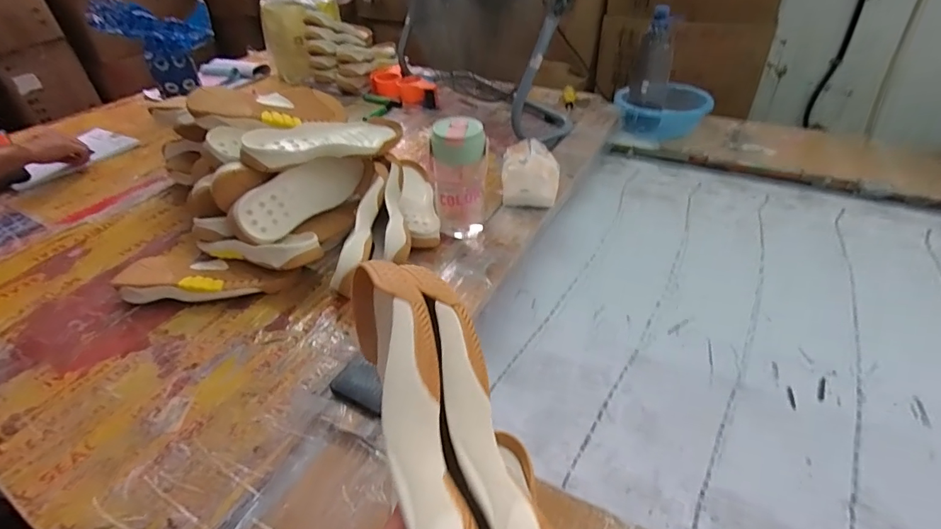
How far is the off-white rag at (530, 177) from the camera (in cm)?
86.6
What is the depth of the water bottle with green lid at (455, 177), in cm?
77.6
